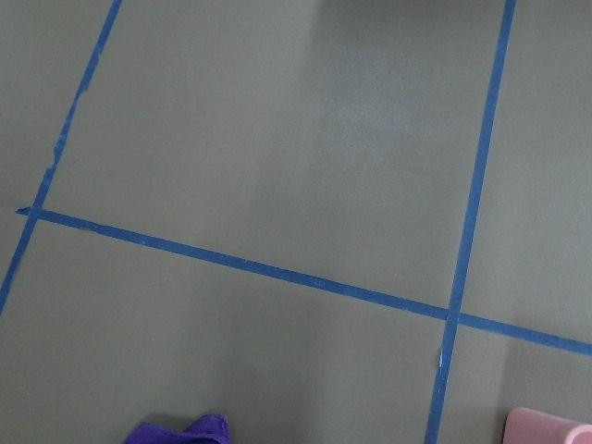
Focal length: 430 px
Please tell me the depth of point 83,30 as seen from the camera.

44.4 centimetres.

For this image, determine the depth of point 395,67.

42.2 centimetres.

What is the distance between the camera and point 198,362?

37.3 centimetres.

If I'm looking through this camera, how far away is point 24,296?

39.0 centimetres.

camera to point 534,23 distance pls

42.7 centimetres.

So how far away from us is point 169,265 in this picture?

39.1 centimetres.

